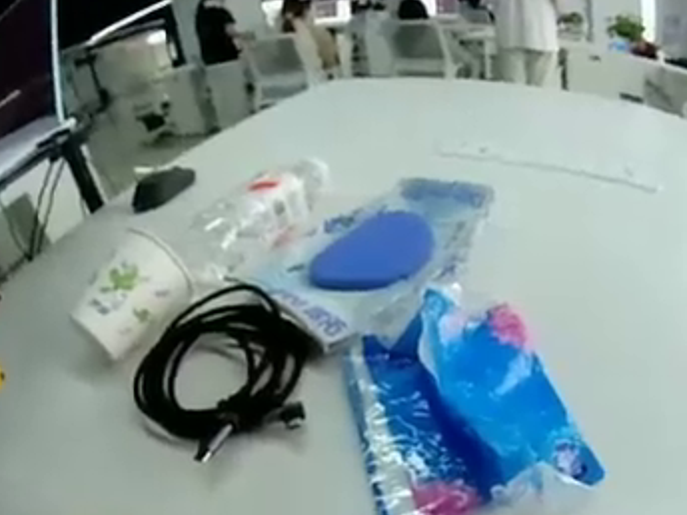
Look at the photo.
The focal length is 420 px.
[INFO] the spot at pixel (x=528, y=476) depth (from camera): 0.130 m
[INFO] the spot at pixel (x=240, y=202) depth (from camera): 0.341 m
[INFO] the spot at pixel (x=432, y=76) depth (from camera): 2.592 m
[INFO] the spot at pixel (x=600, y=248) depth (from camera): 0.318 m
